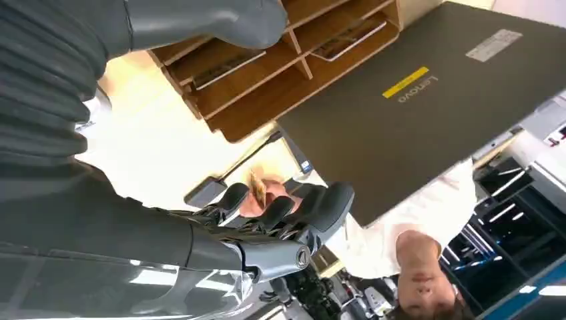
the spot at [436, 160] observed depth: 0.318 metres.
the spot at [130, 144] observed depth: 0.382 metres.
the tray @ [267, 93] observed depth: 0.270 metres.
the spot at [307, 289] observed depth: 1.904 metres.
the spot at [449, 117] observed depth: 0.342 metres.
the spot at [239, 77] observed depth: 0.245 metres.
